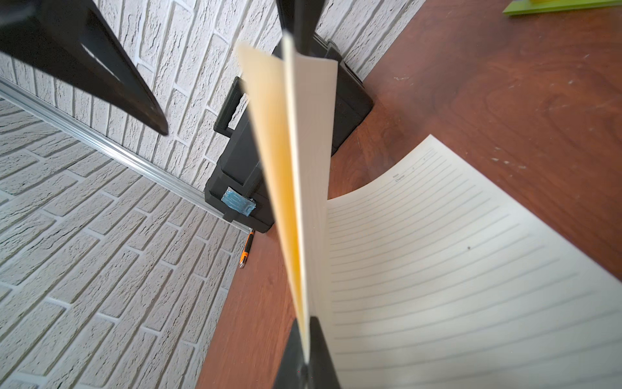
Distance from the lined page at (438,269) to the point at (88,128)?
About 963 millimetres.
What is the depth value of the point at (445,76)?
About 263 millimetres.
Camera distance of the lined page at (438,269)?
About 149 millimetres.
